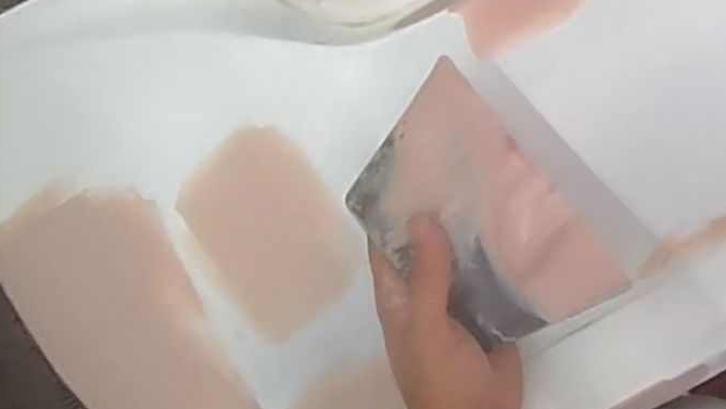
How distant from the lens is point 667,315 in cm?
44.4

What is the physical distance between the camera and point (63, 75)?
1.876 ft

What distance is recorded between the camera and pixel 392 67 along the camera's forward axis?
1.413ft

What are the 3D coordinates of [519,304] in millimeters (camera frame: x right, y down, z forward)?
(83, 53, 387)

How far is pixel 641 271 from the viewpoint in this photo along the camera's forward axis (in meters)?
0.44

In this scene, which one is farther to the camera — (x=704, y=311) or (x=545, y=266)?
(x=704, y=311)

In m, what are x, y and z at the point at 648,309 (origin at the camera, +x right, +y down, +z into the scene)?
(0.177, 0.065, 0.446)

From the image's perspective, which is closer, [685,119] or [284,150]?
[685,119]

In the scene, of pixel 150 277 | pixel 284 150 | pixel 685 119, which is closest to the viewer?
pixel 685 119

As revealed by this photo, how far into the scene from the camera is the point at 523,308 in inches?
15.24

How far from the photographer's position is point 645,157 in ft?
1.41

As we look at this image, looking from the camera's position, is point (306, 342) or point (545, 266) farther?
point (306, 342)

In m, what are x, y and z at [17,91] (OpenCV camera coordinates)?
(-0.250, -0.082, 0.600)

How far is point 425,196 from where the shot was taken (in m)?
0.40

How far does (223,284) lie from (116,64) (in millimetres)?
170

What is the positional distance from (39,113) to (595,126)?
40.4 centimetres

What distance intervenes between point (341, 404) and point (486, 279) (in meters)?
0.16

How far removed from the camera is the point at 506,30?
0.42 meters

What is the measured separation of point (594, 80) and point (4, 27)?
0.42 metres

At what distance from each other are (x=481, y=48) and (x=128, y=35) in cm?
24.6

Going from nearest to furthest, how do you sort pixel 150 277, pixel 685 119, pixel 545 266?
pixel 545 266, pixel 685 119, pixel 150 277

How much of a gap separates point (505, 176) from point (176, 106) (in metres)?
0.24

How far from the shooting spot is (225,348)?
0.51 meters
